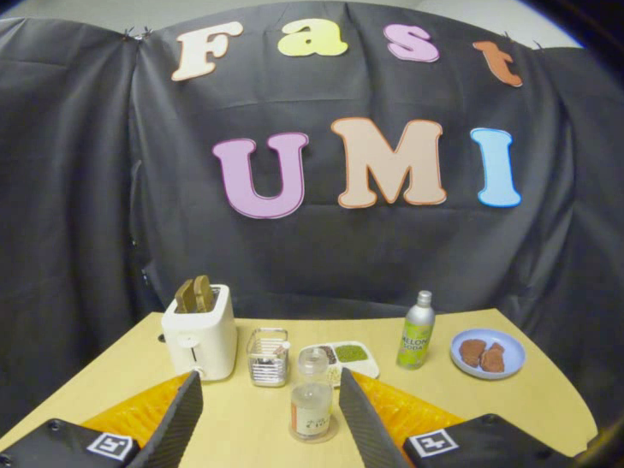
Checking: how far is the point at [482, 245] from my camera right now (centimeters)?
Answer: Estimated at 80.2 centimeters.
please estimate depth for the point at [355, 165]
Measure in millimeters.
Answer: Around 811 millimeters.
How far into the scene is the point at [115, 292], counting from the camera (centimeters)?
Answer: Looks like 70.4 centimeters.
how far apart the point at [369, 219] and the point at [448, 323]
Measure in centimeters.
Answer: It's about 41.6 centimeters.
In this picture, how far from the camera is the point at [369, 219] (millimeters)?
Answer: Looks like 827 millimeters.
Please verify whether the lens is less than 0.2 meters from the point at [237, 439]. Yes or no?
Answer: no
